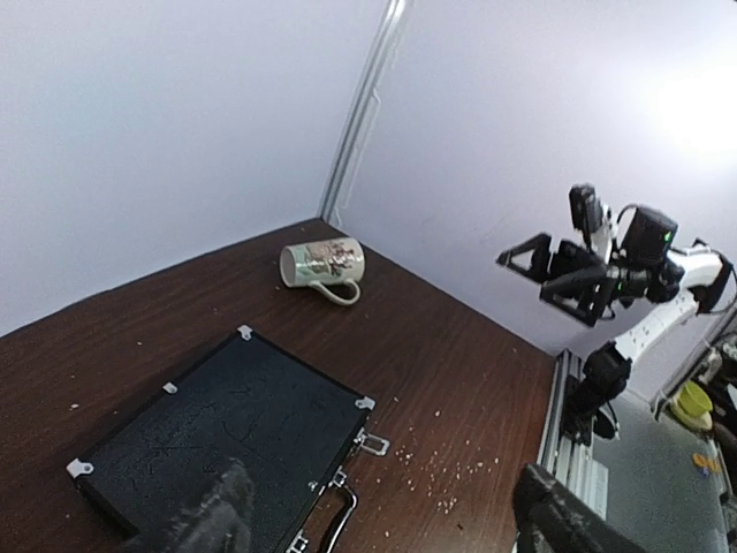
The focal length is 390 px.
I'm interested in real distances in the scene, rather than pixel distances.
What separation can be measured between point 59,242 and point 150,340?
19.8 cm

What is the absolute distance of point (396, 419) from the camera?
532 millimetres

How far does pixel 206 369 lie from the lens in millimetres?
411

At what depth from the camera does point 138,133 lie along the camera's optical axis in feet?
1.499

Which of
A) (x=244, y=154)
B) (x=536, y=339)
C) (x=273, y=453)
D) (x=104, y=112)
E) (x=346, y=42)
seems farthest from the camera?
(x=536, y=339)

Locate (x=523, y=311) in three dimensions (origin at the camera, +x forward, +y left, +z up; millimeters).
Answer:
(888, -349, -57)

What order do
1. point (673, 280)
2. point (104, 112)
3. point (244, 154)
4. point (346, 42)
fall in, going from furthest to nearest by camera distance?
point (346, 42) > point (244, 154) > point (673, 280) > point (104, 112)

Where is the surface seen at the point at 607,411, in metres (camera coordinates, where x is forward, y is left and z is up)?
(0.702, -0.490, -0.265)

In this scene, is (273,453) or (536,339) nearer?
(273,453)

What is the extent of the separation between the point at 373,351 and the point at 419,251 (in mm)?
403

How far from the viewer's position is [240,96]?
1.926ft

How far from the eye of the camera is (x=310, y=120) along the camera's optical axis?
791 mm

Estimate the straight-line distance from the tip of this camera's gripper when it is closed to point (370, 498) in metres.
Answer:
0.375

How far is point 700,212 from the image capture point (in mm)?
610

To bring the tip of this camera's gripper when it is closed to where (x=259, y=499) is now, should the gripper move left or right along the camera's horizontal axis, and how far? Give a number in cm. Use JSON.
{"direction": "left", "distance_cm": 11.0}

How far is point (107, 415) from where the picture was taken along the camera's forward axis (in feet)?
1.196

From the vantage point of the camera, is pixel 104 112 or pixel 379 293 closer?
pixel 104 112

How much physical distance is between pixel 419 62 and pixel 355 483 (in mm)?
864

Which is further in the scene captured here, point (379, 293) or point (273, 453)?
point (379, 293)

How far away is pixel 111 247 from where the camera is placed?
50.8 centimetres

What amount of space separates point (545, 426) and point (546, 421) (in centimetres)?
1.9

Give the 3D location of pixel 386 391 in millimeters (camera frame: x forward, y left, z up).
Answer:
(574, -12, -156)

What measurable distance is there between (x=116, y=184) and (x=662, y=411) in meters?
1.255

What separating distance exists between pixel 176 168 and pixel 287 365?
0.372 meters

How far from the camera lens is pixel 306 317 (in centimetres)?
65.4

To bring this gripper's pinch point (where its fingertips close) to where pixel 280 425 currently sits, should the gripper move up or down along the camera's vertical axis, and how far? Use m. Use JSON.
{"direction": "down", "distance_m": 0.094}

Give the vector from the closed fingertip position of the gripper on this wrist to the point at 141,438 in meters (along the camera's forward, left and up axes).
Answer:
(0.215, 0.230, -0.092)
